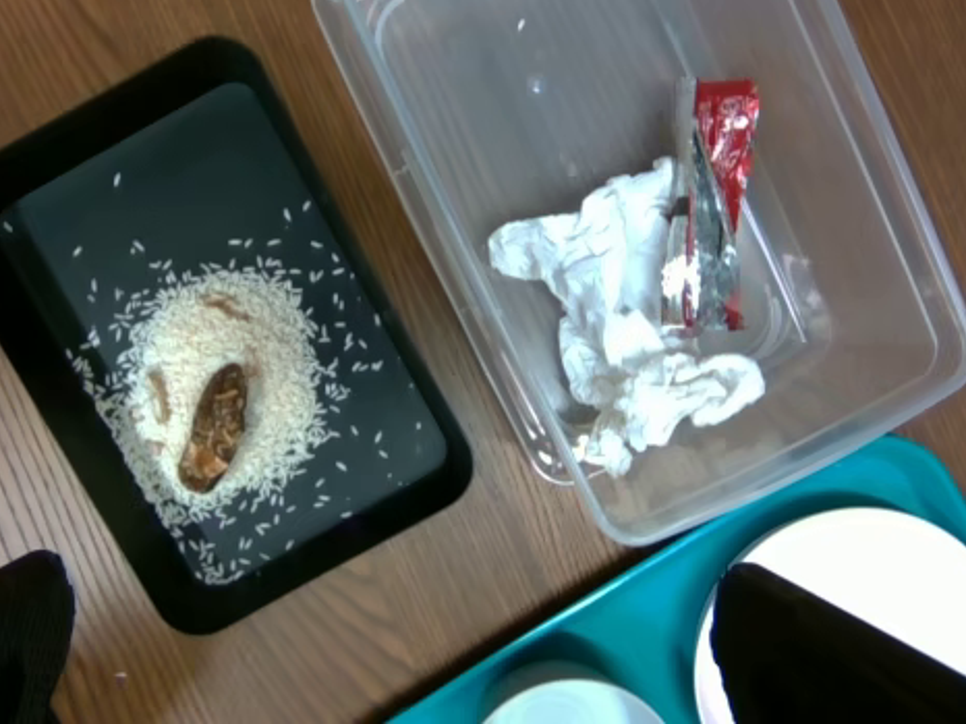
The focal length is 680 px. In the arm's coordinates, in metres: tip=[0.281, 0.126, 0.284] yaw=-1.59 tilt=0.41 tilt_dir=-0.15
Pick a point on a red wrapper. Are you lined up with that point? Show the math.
Red wrapper: at (722, 164)
Where the gripper would land: (365, 387)
Gap right in the picture ~ 0.178 m
Gap up in the picture ~ 0.119 m
Picture right, in the arm's axes = (cos(yaw), sin(yaw)) = (cos(-1.59), sin(-1.59)) = (-0.019, -1.000)
Picture up, in the arm's axes = (-sin(yaw), cos(yaw)) = (1.000, -0.019)
Move = gap right * picture right + gap up * picture up = 0.178 * (-0.019, -1.000) + 0.119 * (1.000, -0.019) = (0.116, -0.180) m
New position = tip + move = (0.281, 0.126) + (0.116, -0.180) = (0.397, -0.054) m
Distance to move = sqrt(0.116**2 + (-0.180)**2) = 0.214 m
Lined up (within 0.02 m)? 0.214 >= 0.02, so no
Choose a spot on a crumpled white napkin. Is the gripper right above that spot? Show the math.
Crumpled white napkin: at (622, 308)
Where the gripper would land: (365, 387)
Gap right in the picture ~ 0.129 m
Gap up in the picture ~ 0.046 m
Picture right, in the arm's axes = (cos(yaw), sin(yaw)) = (cos(-1.59), sin(-1.59)) = (-0.019, -1.000)
Picture up, in the arm's axes = (-sin(yaw), cos(yaw)) = (1.000, -0.019)
Move = gap right * picture right + gap up * picture up = 0.129 * (-0.019, -1.000) + 0.046 * (1.000, -0.019) = (0.044, -0.130) m
New position = tip + move = (0.281, 0.126) + (0.044, -0.130) = (0.325, -0.004) m
Distance to move = sqrt(0.044**2 + (-0.130)**2) = 0.137 m
Lined up (within 0.02 m)? 0.137 >= 0.02, so no
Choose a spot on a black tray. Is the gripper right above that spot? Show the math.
Black tray: at (104, 206)
Where the gripper would land: (365, 387)
Gap right in the picture ~ -0.146 m
Gap up in the picture ~ 0.100 m
Picture right, in the arm's axes = (cos(yaw), sin(yaw)) = (cos(-1.59), sin(-1.59)) = (-0.019, -1.000)
Picture up, in the arm's axes = (-sin(yaw), cos(yaw)) = (1.000, -0.019)
Move = gap right * picture right + gap up * picture up = -0.146 * (-0.019, -1.000) + 0.100 * (1.000, -0.019) = (0.103, 0.144) m
New position = tip + move = (0.281, 0.126) + (0.103, 0.144) = (0.384, 0.270) m
Distance to move = sqrt(0.103**2 + 0.144**2) = 0.177 m
Lined up (within 0.02 m)? 0.177 >= 0.02, so no
